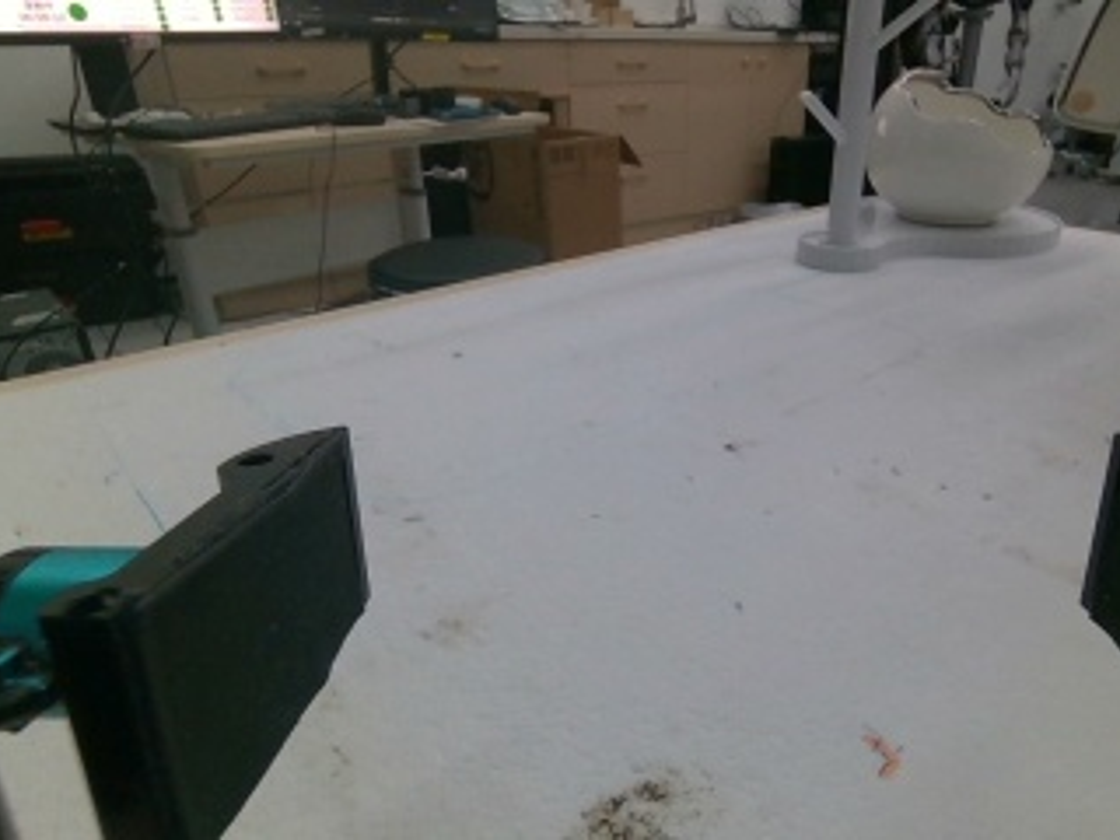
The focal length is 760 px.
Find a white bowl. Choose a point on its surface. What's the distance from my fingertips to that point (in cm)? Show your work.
Where the fingertips would meet: pixel (712, 470), depth ≈ 11.4 cm
White bowl: pixel (960, 152), depth ≈ 53.0 cm
Ahead = object depth - fingertip depth = 53.0 - 11.4 = 41.6 cm
Right of the fingertips ≈ 21.0 cm
Down from the fingertips ≈ -19.5 cm
Total distance = √(ahead² + right² + down²) = √(41.6² + 21.0² + (-19.5)²) = 50.5 cm
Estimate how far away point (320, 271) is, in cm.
200.0
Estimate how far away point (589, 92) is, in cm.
264.7
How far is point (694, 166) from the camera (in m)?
3.078
